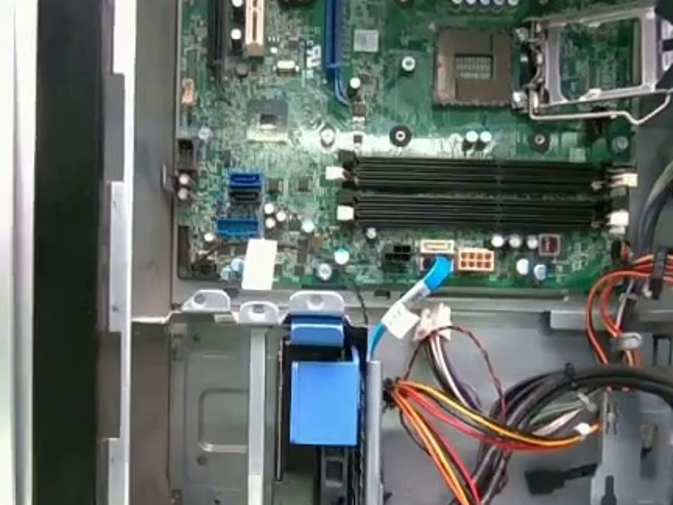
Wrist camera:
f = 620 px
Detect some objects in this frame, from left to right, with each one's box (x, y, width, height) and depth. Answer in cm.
1. perforated metal bracket: [181, 290, 51, 23]; 19.5 cm
2. perforated metal bracket: [238, 301, 42, 26]; 19.4 cm
3. perforated metal bracket: [288, 291, 58, 25]; 19.1 cm
4. blue plastic latch: [290, 352, 70, 94]; 19.4 cm
5. blue plastic latch: [290, 316, 54, 32]; 18.8 cm
6. black RAM slot: [351, 193, 257, 39]; 32.6 cm

